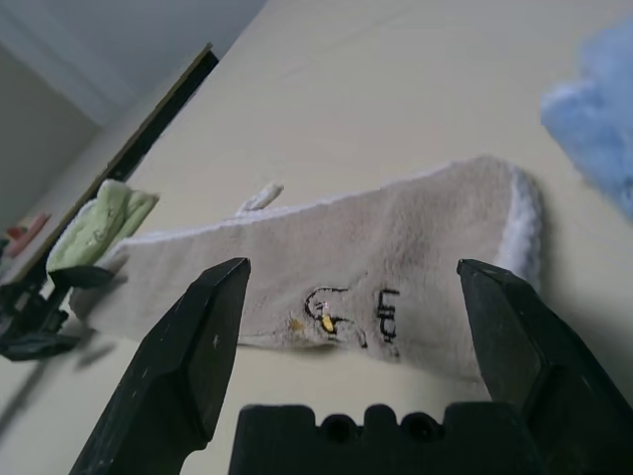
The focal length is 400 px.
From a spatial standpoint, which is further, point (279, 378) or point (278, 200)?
point (278, 200)

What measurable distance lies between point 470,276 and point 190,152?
2.044 ft

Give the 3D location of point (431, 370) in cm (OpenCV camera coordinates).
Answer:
(4.5, 5.2, 15.4)

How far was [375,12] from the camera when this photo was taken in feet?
1.643

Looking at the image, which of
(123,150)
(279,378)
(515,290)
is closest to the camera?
(515,290)

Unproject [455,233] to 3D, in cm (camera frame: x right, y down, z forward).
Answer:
(6.4, -0.2, 18.0)

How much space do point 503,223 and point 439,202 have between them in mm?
32

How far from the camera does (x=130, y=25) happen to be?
154.9cm

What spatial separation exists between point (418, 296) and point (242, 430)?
120 mm

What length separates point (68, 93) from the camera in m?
1.903

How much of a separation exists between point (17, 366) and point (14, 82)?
1.834 meters

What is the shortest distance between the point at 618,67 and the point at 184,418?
18.4 centimetres

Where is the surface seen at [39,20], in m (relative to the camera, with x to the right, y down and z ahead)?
(-1.187, -0.930, 1.655)

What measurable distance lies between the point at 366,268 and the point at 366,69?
0.276 metres

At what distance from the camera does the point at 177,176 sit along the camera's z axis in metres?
0.617

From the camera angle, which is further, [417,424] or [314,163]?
[314,163]

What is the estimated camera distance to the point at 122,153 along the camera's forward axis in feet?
3.961

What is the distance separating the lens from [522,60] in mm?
246

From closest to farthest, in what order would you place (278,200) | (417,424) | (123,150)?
(417,424) < (278,200) < (123,150)

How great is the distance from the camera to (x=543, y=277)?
0.153m

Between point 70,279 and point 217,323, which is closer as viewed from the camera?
point 217,323

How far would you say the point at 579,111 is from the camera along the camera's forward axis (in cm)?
14.7

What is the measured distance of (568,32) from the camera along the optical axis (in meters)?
0.236
